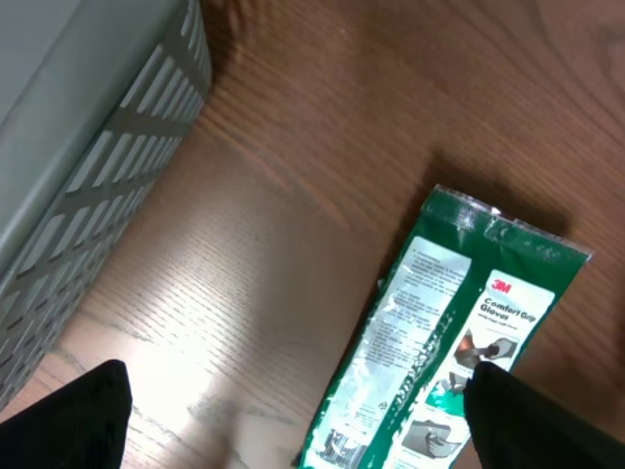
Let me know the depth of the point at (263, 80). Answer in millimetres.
355
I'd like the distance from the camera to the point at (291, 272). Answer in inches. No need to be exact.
15
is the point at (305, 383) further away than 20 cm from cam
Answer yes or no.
yes
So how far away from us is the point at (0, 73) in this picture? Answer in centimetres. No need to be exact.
33
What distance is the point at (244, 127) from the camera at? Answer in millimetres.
360
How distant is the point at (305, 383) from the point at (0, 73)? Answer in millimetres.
372
